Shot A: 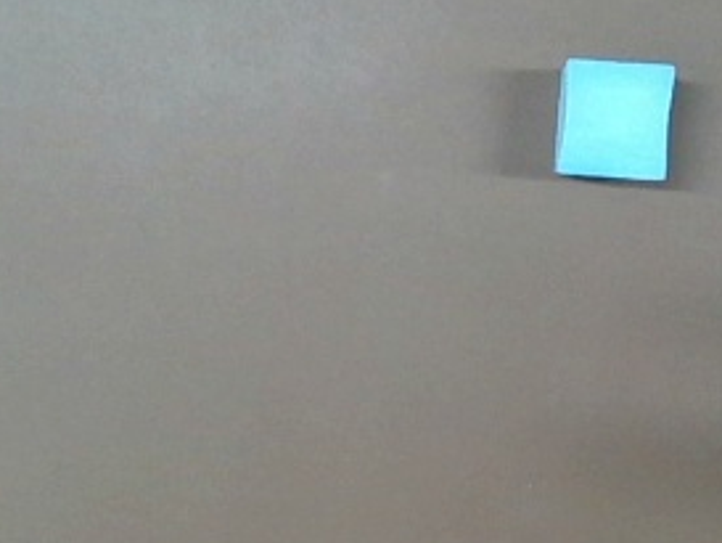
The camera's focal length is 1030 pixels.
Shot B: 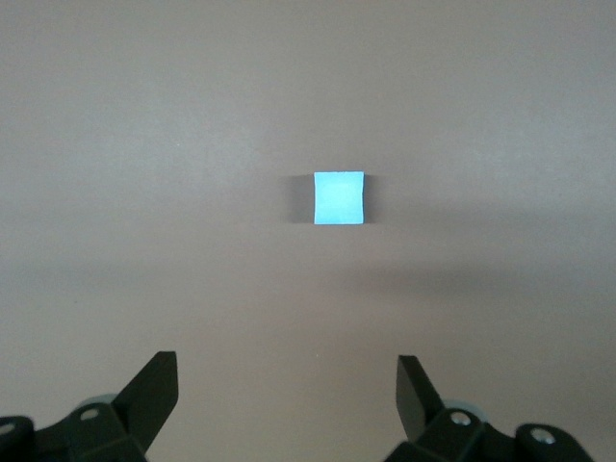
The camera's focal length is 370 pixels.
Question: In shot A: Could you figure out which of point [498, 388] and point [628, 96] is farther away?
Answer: Point [498, 388] sits farther back.

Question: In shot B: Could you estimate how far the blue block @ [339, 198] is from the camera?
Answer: The camera is 43.8 cm from the blue block @ [339, 198].

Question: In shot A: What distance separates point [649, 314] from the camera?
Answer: Roughly 60.6 cm.

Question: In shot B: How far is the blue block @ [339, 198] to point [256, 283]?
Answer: 17.2 cm

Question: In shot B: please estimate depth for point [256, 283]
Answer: Its depth is about 51.5 cm.

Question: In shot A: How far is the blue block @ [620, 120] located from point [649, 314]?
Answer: I'd say 12.9 cm.

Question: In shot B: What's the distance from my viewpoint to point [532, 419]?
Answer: It's about 52.6 cm away.

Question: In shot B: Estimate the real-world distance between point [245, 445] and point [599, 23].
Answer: It's about 73.3 cm.

